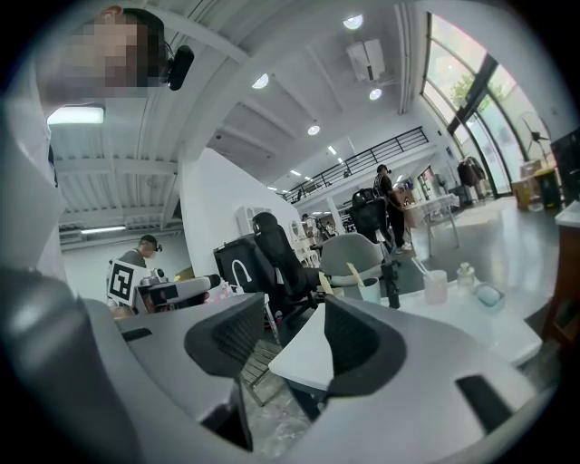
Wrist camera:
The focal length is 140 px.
Find the distance between the point at (333, 138) and the camera. I'd say 5.50 meters.
Does the gap between the lens and the point at (352, 210) exceed 2 meters? No
Measure how far the point at (198, 214) and the point at (239, 155) are from each other. Just about 6.14 meters.
